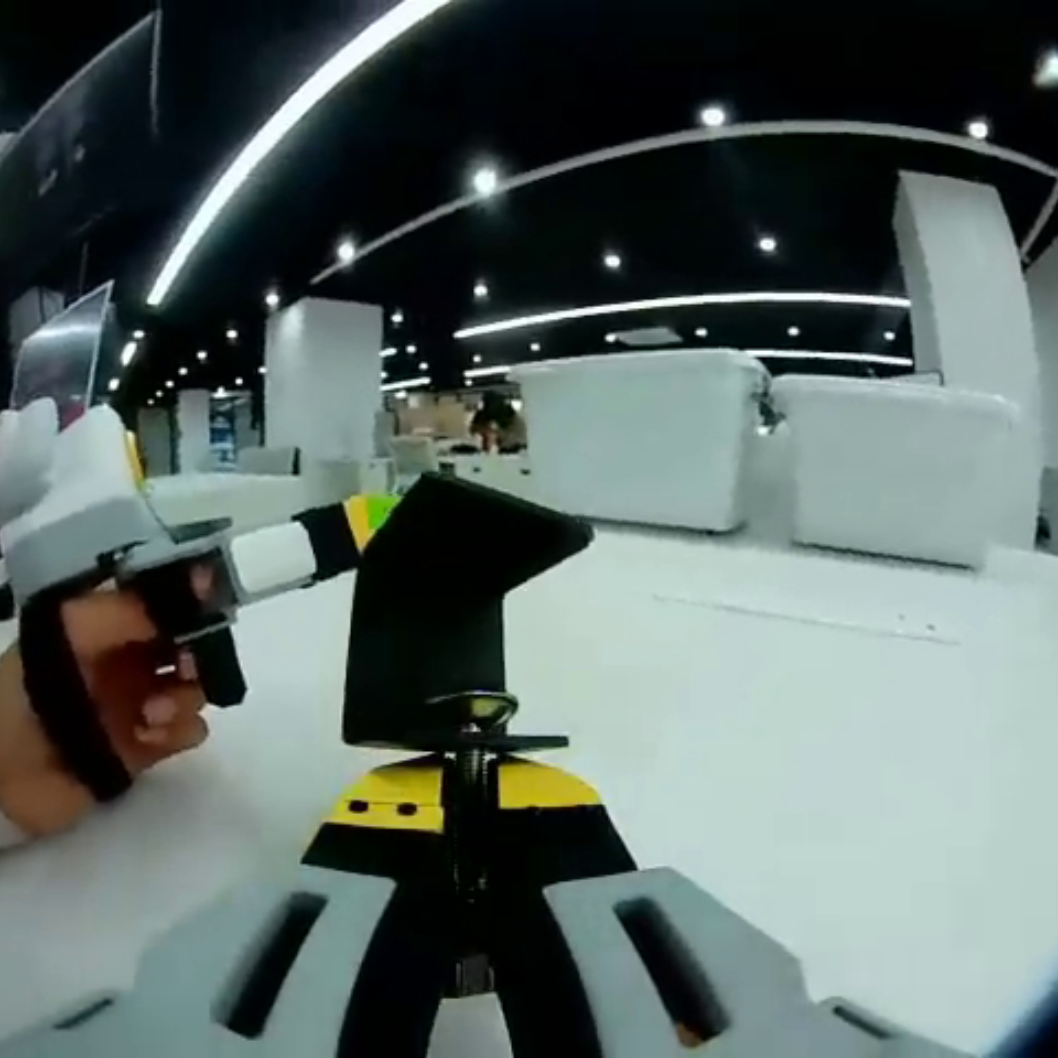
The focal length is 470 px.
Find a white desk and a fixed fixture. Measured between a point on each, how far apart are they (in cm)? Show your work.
White desk: pixel (810, 728), depth ≈ 18.3 cm
Fixed fixture: pixel (424, 607), depth ≈ 12.5 cm
Gap in the image plane ≈ 20.6 cm
Depth gap = 18.3 - 12.5 = 5.8 cm
Straight-line distance = √(gap in the image plane² + depth gap²) = √(20.6² + 5.8²) = 21.4 cm
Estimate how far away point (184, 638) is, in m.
0.134
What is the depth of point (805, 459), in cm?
52.2
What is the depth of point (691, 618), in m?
0.347
